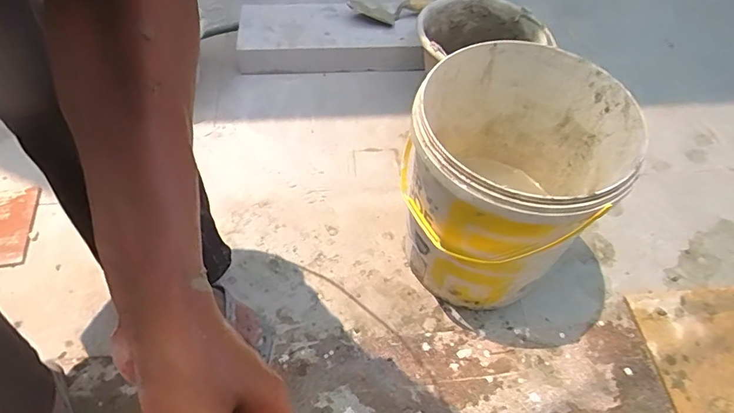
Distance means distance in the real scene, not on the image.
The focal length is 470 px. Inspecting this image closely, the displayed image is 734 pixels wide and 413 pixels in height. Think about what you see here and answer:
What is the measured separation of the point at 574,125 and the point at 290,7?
31.85 inches

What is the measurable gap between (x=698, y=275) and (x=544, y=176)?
396 millimetres

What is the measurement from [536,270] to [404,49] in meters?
0.65

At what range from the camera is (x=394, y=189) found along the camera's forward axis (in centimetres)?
100.5

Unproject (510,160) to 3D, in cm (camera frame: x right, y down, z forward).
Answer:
(27.8, -8.8, 90.3)

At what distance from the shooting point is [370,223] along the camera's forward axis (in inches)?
37.30

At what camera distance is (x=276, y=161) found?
1.01 m

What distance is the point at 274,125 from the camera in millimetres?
1089

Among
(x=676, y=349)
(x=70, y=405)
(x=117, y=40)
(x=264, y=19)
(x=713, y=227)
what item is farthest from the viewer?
(x=264, y=19)

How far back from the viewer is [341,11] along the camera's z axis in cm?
120.8

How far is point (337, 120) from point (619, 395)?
30.80 inches

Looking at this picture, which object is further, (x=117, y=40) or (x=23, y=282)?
(x=23, y=282)

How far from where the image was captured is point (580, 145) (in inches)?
30.30

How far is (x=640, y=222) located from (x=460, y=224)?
576 mm

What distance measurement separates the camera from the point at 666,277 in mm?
933

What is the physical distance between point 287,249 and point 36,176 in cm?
63.2

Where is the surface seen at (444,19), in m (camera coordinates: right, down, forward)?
(0.186, -0.449, 1.124)

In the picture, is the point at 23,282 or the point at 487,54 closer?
the point at 487,54

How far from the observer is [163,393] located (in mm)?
218

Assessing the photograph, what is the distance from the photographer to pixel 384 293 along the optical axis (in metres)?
0.87

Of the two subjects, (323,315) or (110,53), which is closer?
(110,53)

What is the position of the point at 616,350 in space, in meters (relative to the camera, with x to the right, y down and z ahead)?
(0.434, 0.251, 0.815)

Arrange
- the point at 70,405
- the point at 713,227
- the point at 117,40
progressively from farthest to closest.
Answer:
the point at 713,227 → the point at 70,405 → the point at 117,40
